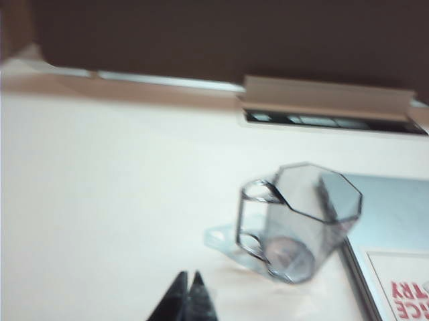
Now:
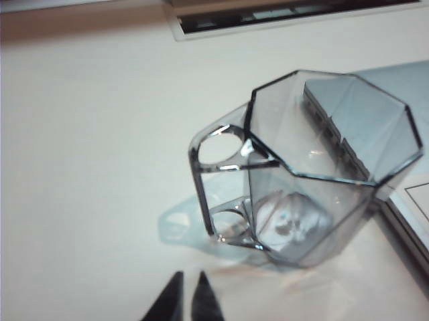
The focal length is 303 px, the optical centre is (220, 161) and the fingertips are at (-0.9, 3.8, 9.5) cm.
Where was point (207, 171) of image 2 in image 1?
[248, 200]
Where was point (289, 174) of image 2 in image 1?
[288, 208]
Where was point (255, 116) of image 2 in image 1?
[280, 181]
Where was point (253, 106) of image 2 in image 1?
[280, 176]
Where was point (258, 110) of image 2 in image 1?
[283, 179]
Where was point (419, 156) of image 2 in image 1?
[357, 217]
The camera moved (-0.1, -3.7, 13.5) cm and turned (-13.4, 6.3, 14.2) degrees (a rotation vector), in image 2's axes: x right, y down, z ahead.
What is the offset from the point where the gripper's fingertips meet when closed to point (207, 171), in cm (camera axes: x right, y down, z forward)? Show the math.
In image 1: (248, 200)
Lens distortion: small
Without the rotation = (248, 200) rotated by (13.4, -6.3, -14.2) degrees = (215, 126)
Parallax in y = 126 - 171 = -45 px
Pixels from centre = 126 - 161 = -35 px
Depth = (focal length * move down - pixels from centre * move ahead) / parallax = (303 * (-3.7) - (-35) * 13.5) / (-45) = (-1121.1 - (-472.5)) / (-45) = -648.6 / (-45) = 14.4 cm
Right of the camera = (x - centre x) * depth / focal length = (207 - 220) * 14.4 / 303 = -0.6 cm
Down from the camera = (y - centre y) * depth / focal length = (171 - 161) * 14.4 / 303 = 0.5 cm
Offset = (right, down, depth) - fingertips = (-0.6, 0.5, 14.4) - (-0.9, 3.8, 9.5) = (0.3, -3.3, 4.9) cm
Would closing now pinch that exact spot? no
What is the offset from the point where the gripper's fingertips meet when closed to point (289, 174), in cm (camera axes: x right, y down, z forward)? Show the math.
In image 1: (288, 208)
Lens distortion: small
Without the rotation = (288, 208) rotated by (13.4, -6.3, -14.2) degrees = (254, 124)
Parallax in y = 124 - 174 = -50 px
Pixels from centre = 124 - 161 = -37 px
Depth = (focal length * move down - pixels from centre * move ahead) / parallax = (303 * (-3.7) - (-37) * 13.5) / (-50) = (-1121.1 - (-499.5)) / (-50) = -621.6 / (-50) = 12.4 cm
Right of the camera = (x - centre x) * depth / focal length = (289 - 220) * 12.4 / 303 = 2.8 cm
Down from the camera = (y - centre y) * depth / focal length = (174 - 161) * 12.4 / 303 = 0.5 cm
Offset = (right, down, depth) - fingertips = (2.8, 0.5, 12.4) - (-0.9, 3.8, 9.5) = (3.7, -3.3, 2.9) cm
Would closing now pinch that exact spot? no
